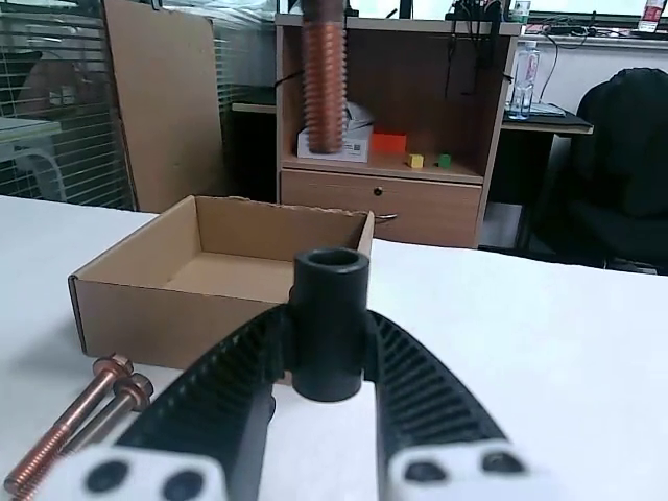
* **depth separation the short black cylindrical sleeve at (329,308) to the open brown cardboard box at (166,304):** 139 mm
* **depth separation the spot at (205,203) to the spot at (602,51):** 1318 mm
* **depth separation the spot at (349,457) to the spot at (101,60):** 844 mm
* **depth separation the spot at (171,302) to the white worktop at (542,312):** 102 mm
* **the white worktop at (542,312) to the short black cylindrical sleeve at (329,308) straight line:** 287 mm
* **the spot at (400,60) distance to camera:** 1335 mm
